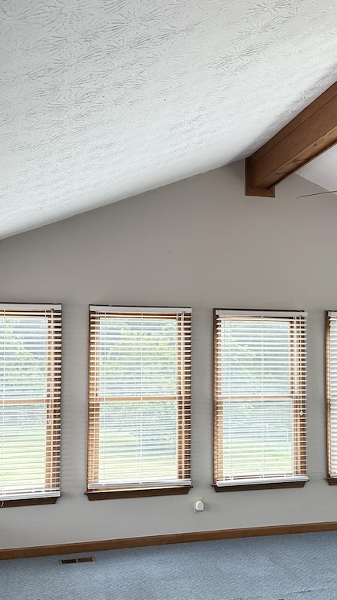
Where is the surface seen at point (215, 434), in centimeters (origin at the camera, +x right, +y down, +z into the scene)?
(44, 124, 543)

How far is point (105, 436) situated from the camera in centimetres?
517

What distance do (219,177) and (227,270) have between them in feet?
2.89

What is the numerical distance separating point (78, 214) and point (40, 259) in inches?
20.3

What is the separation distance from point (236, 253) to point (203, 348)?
96 cm

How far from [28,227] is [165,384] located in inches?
69.9

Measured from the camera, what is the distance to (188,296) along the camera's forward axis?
217 inches

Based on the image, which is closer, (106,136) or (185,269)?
(106,136)

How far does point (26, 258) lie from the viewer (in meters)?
5.17

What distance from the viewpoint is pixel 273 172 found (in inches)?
204

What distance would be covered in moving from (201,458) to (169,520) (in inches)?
24.2

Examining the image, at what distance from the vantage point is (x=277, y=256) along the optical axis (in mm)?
5792

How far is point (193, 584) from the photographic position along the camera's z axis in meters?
4.28

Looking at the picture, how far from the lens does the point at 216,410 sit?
17.8ft

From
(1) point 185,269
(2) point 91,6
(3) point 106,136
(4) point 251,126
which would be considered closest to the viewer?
(2) point 91,6

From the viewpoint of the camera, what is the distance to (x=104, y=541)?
5069 mm

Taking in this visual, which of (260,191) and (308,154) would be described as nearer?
(308,154)

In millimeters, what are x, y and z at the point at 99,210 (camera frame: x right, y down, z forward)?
(-603, -781, 5361)

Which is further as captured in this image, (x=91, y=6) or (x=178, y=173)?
(x=178, y=173)

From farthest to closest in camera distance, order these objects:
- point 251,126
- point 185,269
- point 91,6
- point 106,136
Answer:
point 185,269, point 251,126, point 106,136, point 91,6

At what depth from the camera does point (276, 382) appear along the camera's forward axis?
5.61 m

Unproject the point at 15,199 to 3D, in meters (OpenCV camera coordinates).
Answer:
(-0.92, -0.60, 3.69)

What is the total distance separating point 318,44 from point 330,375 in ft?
11.2
